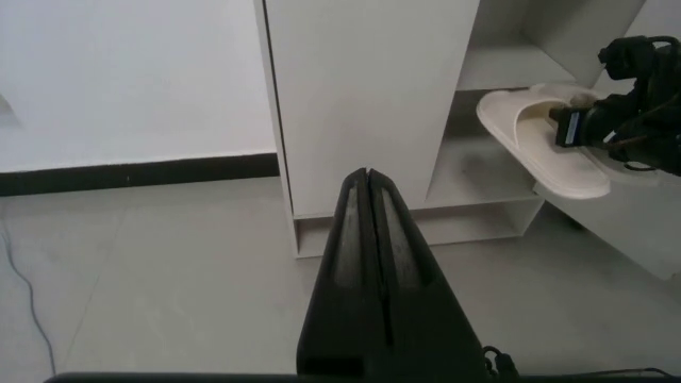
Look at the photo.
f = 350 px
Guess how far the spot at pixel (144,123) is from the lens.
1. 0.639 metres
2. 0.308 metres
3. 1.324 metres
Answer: 1. 0.639 metres
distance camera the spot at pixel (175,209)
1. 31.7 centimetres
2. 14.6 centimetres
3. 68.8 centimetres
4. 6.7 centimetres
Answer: 3. 68.8 centimetres
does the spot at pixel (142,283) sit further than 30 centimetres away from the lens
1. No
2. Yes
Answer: 2. Yes
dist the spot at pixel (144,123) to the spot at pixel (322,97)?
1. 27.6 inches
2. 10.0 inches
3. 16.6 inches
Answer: 3. 16.6 inches
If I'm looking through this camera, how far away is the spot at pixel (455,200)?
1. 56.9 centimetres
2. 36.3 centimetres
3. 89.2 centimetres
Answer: 1. 56.9 centimetres
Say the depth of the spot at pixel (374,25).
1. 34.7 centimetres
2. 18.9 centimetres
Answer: 1. 34.7 centimetres
